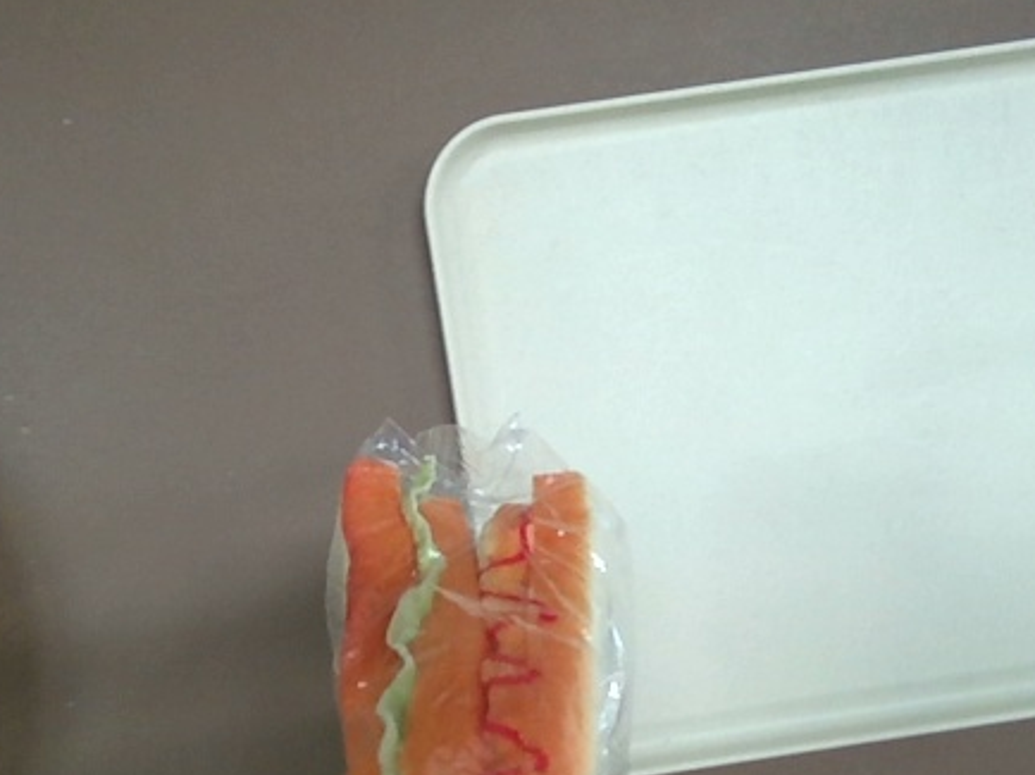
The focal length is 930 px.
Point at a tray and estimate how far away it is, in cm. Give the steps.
Location: (914, 346)
Edge pixels: (856, 67), (951, 728)
Apparent size = √((951 - 856)² + (728 - 67)²) = 668 px
Real size ≈ 27.1 cm
Distance = focal length × real size / apparent size = 930 × 27.1 / 668 = 37.7 cm
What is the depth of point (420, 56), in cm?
35.7
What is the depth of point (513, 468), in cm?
19.4
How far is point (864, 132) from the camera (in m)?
0.362
